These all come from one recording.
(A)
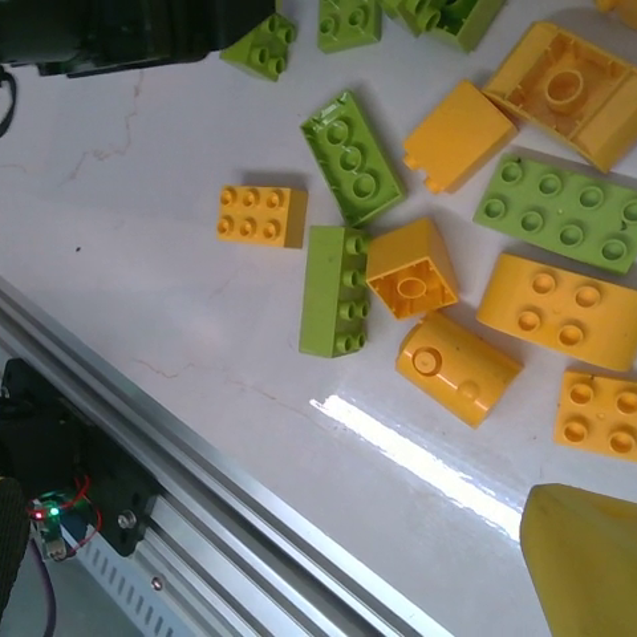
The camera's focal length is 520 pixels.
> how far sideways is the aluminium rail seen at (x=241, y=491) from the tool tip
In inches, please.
Left: 0.7 in.
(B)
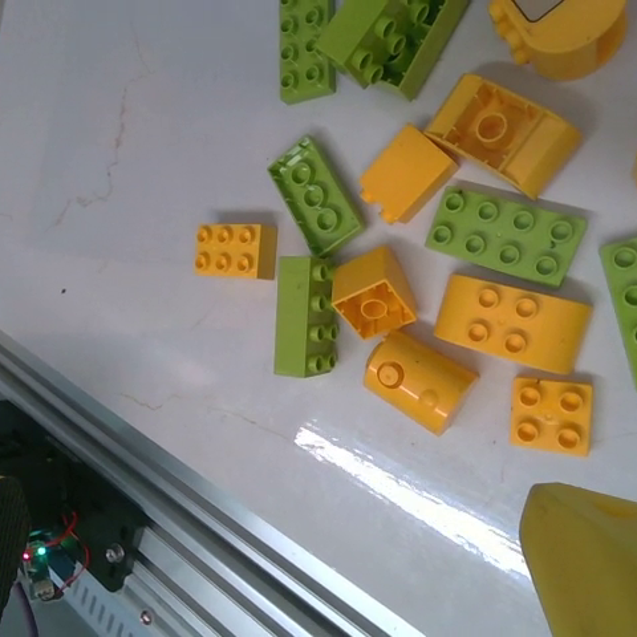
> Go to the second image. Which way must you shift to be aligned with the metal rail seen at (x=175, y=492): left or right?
Left.
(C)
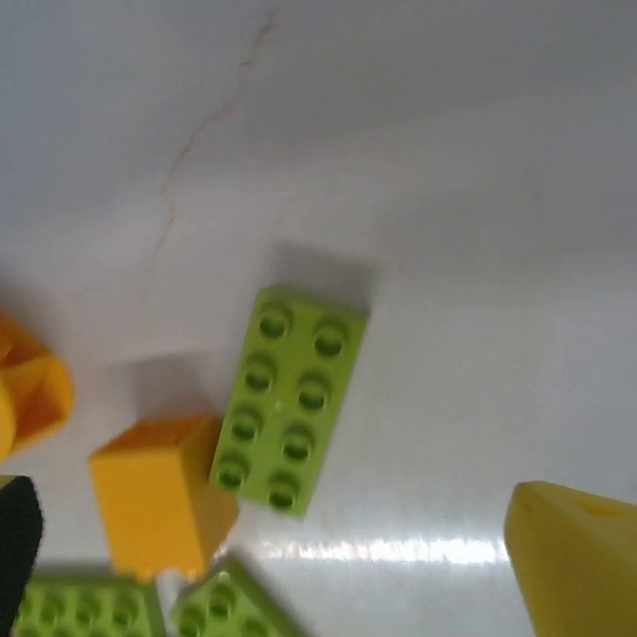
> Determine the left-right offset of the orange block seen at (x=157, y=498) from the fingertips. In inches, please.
Left: 1.3 in.
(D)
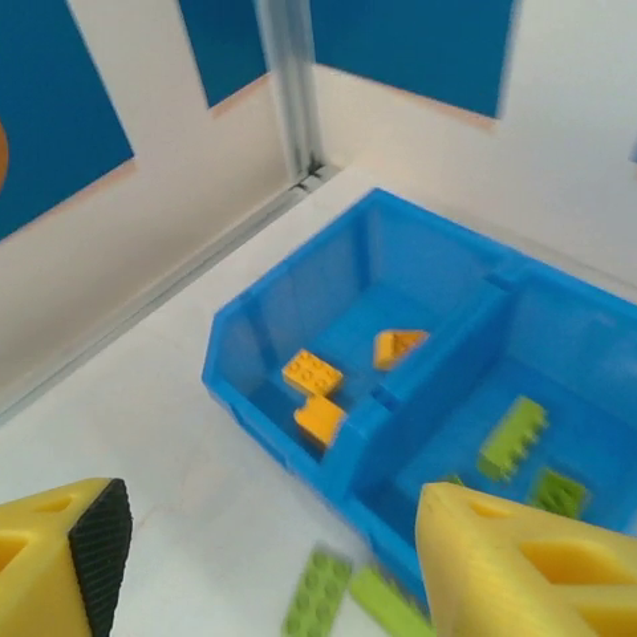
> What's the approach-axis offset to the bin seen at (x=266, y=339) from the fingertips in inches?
13.9 in.
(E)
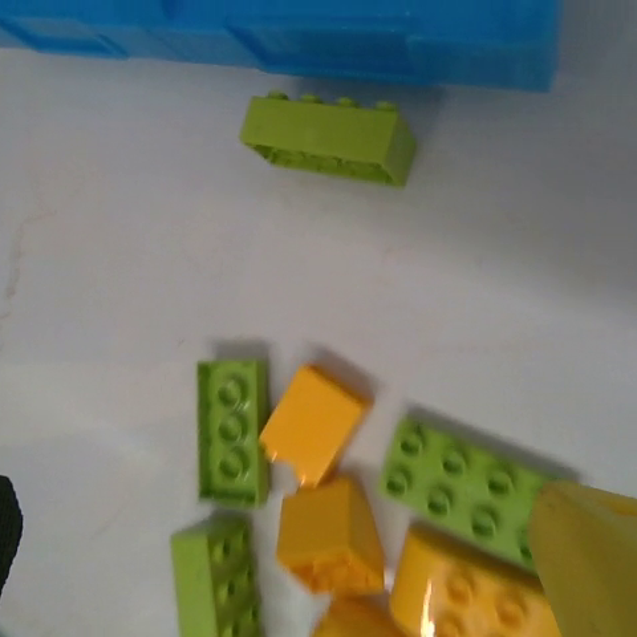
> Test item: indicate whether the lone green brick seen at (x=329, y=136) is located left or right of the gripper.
Right.
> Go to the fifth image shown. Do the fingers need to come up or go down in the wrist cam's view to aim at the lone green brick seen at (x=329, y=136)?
Up.
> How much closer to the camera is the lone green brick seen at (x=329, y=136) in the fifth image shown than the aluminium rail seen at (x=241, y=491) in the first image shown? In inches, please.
5.4 in.
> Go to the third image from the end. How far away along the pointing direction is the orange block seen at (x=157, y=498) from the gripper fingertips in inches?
1.7 in.
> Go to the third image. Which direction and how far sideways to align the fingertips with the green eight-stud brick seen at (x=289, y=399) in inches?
Right: 0.2 in.
